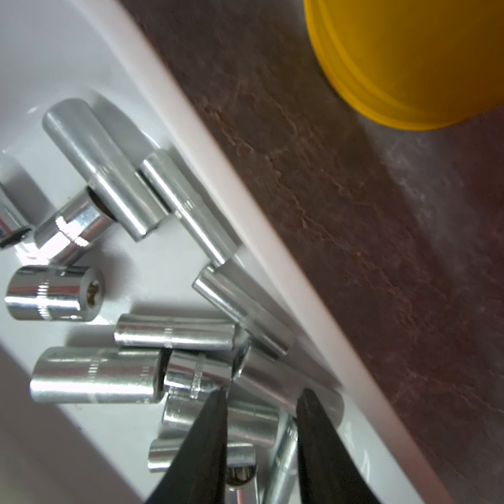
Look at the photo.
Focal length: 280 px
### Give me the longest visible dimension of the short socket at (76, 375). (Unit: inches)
2.0

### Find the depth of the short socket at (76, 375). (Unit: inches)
4.4

